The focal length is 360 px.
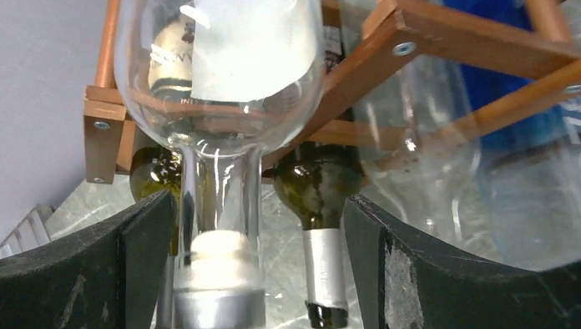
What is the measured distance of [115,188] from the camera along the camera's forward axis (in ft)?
1.554

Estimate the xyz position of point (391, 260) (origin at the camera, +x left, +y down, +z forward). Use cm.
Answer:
(-2.5, 2.4, 9.1)

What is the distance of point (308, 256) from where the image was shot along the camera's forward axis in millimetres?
272

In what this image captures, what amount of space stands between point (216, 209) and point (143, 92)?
0.055 meters

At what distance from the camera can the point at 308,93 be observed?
0.500 feet

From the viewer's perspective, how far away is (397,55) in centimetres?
14.9

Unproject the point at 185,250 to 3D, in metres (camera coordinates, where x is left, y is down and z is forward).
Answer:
(0.038, 0.031, 0.130)

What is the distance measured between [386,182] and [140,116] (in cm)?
13.8

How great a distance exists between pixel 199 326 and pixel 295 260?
252 millimetres

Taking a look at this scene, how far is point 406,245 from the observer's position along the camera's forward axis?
89mm

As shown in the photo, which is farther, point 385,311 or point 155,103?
point 155,103

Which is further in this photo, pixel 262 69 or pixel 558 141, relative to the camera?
pixel 558 141

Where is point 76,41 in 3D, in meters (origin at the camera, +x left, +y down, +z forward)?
(0.247, -0.142, 0.400)

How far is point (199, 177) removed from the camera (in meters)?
0.137

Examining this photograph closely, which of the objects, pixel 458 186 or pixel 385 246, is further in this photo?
pixel 458 186

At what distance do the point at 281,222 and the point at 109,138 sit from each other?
21.2cm

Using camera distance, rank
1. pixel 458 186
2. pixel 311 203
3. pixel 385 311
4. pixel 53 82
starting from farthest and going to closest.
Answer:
1. pixel 53 82
2. pixel 311 203
3. pixel 458 186
4. pixel 385 311

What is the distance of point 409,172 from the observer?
201mm

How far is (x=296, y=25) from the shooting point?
15.4 centimetres

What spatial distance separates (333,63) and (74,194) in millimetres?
421

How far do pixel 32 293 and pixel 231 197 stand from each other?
0.079 m

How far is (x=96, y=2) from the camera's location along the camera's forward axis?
0.388 meters

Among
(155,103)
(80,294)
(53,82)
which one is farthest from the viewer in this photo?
(53,82)
